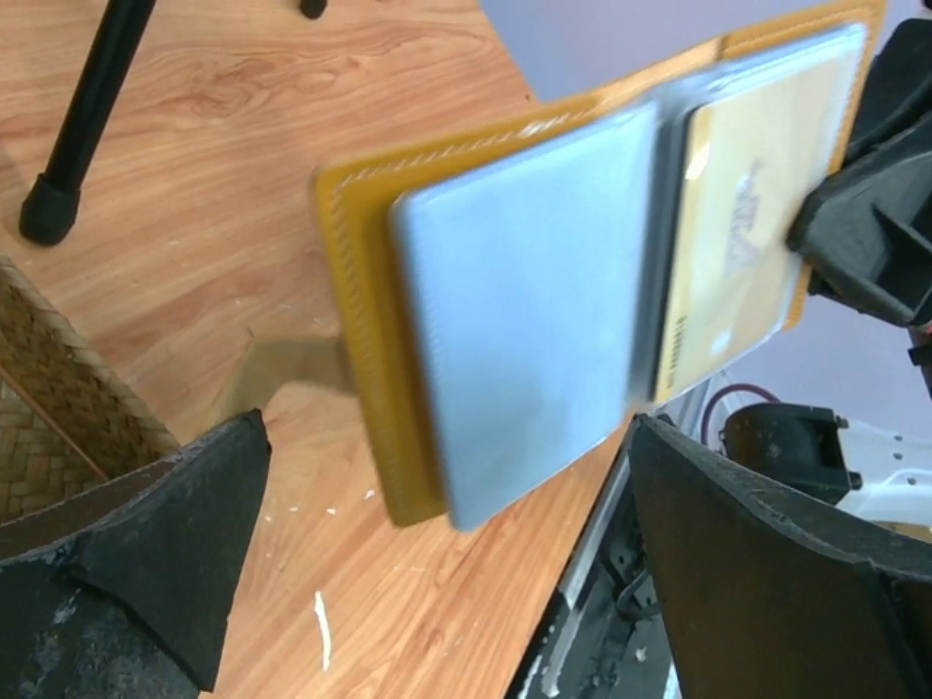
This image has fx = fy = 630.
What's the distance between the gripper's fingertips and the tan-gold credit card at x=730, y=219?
Around 8.8 cm

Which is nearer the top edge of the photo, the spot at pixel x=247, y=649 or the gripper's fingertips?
The gripper's fingertips

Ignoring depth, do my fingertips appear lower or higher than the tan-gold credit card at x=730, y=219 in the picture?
Lower

